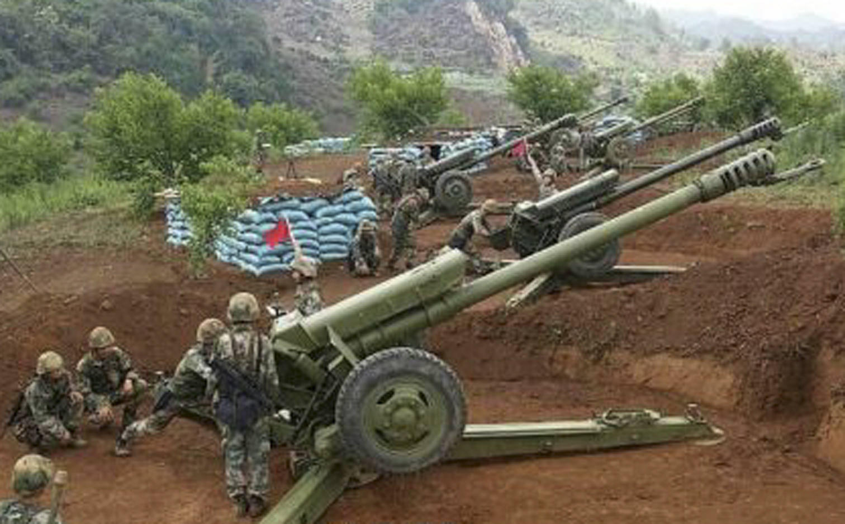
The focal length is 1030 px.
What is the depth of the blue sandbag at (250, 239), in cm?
1410.9
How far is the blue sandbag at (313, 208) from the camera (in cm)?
1430.5
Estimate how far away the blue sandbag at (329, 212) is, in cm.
1451.6
